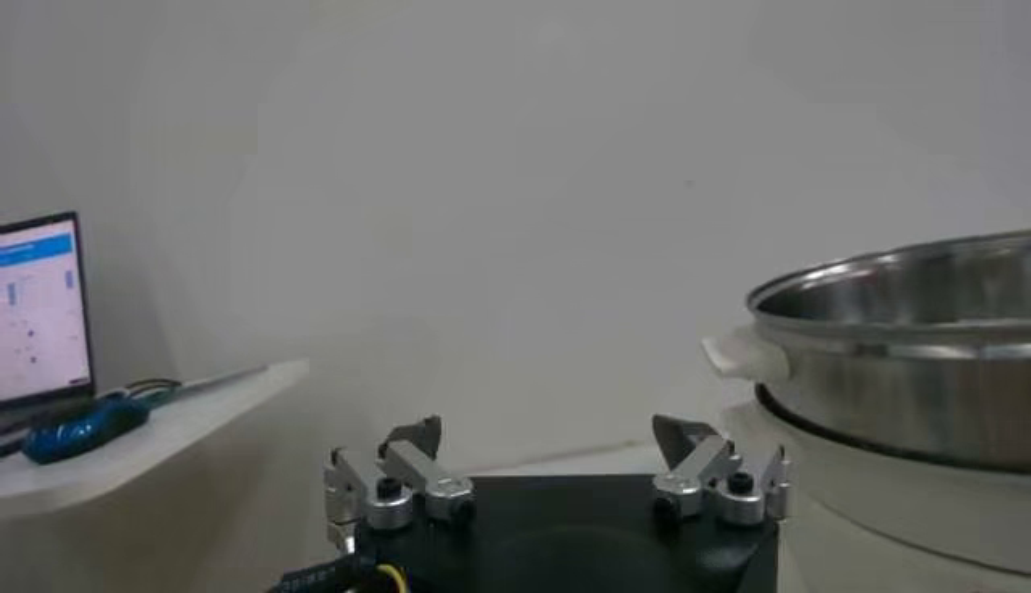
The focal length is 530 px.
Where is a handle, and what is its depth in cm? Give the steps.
Location: (749, 358)
Endpoints: (716, 368), (780, 347)
Size in pixels = sqrt((780 - 716)^2 + (368 - 347)^2) = 67 px
Actual size ≈ 4.3 cm
Depth = focal length * actual size / size in pixels = 530 * 4.3 / 67 = 34.0 cm
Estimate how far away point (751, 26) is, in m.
0.63
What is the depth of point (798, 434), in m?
0.34
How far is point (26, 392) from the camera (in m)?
0.68
